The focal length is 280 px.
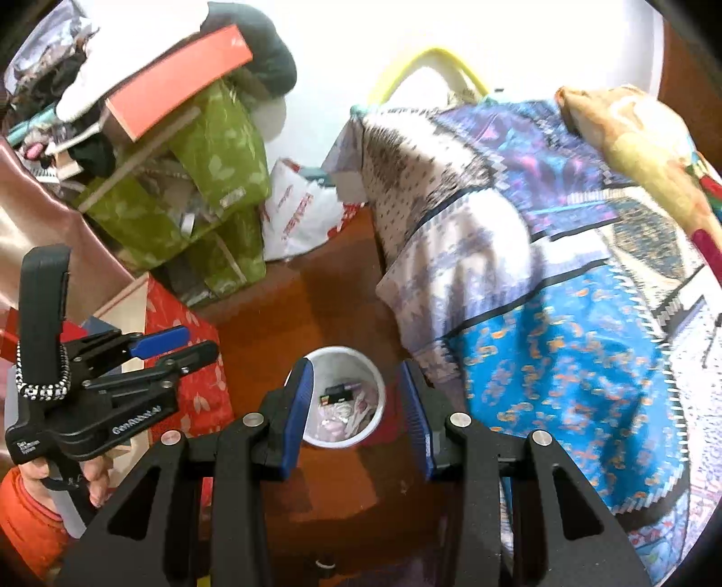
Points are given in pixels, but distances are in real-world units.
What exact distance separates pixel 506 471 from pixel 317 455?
62.4cm

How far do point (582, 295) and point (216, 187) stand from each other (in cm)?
61.9

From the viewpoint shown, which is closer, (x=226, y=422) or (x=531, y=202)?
(x=531, y=202)

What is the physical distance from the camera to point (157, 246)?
0.54 m

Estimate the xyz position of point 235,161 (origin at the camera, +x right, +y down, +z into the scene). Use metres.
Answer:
(-0.234, -0.275, 0.474)

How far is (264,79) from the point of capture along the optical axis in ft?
1.88

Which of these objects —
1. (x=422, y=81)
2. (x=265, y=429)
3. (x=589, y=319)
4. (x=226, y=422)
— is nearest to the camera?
(x=265, y=429)

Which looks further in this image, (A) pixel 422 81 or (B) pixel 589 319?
(A) pixel 422 81

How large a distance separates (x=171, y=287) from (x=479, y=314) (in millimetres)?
909

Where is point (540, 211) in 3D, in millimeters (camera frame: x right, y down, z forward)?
(199, -93, 234)

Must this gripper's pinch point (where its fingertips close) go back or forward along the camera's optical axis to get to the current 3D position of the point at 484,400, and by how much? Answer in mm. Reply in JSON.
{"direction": "forward", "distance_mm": 98}

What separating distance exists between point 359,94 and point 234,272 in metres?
0.75

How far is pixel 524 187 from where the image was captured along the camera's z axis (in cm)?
23.7

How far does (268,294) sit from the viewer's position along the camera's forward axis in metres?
0.85

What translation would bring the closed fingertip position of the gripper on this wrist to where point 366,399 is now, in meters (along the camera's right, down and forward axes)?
(0.030, 0.189, 0.471)

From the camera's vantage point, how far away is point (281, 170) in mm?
746

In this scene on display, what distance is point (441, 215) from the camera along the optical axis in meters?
0.25

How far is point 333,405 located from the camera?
2.004 ft

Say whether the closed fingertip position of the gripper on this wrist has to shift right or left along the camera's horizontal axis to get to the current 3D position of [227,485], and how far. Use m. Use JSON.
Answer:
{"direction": "left", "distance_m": 0.031}

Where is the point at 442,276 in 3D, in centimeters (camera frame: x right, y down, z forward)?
(8.8, -2.3, 26.2)

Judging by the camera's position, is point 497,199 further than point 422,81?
No

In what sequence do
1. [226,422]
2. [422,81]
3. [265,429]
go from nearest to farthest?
1. [265,429]
2. [226,422]
3. [422,81]

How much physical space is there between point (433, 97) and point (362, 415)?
1135mm

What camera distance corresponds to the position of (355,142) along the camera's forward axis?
1.347 ft

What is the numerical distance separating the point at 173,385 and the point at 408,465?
1.858 ft

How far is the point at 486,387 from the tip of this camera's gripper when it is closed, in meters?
0.17

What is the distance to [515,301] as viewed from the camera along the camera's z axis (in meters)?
0.22
